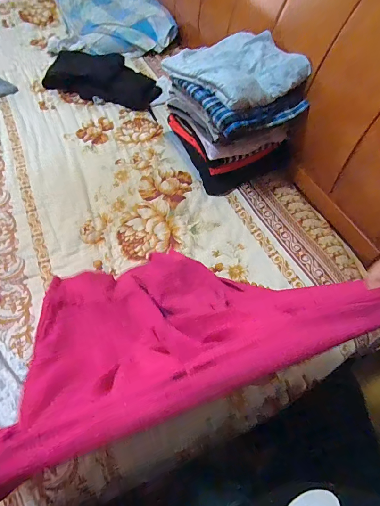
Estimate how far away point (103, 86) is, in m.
1.019
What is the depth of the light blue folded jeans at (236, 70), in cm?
71.4
